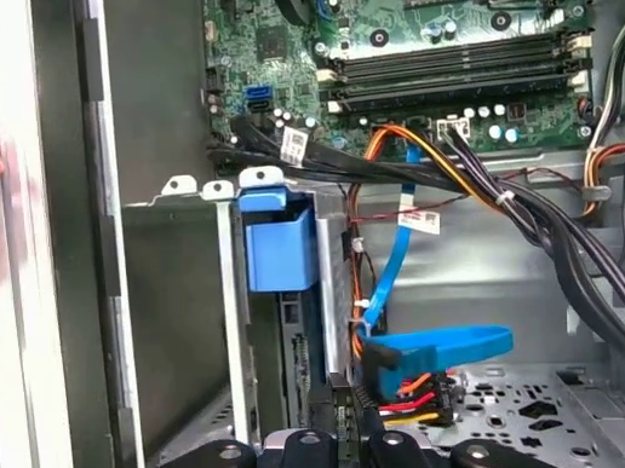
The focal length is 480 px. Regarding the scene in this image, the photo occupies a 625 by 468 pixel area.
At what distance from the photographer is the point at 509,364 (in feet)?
1.062

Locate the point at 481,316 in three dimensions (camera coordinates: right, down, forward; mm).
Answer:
(114, 55, 324)

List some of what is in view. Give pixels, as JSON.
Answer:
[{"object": "blue SATA cable", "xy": [436, 348]}]

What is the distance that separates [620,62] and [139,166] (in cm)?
27.8

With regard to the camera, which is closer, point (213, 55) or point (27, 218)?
point (213, 55)

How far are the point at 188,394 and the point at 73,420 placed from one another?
0.282 feet

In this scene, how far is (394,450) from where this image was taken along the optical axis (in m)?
0.110

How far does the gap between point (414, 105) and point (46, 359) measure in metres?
0.351

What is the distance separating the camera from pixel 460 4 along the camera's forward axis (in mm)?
298

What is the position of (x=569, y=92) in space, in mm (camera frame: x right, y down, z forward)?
(157, -86, 289)

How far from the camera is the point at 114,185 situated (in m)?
0.185

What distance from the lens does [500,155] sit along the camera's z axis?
0.301 metres

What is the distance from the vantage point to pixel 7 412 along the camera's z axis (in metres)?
0.405

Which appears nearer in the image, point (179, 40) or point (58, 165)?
point (58, 165)

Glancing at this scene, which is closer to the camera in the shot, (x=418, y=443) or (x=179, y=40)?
(x=418, y=443)

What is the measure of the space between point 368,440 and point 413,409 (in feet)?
0.501

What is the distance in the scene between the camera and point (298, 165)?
0.260 meters

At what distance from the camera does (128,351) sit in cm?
18.8
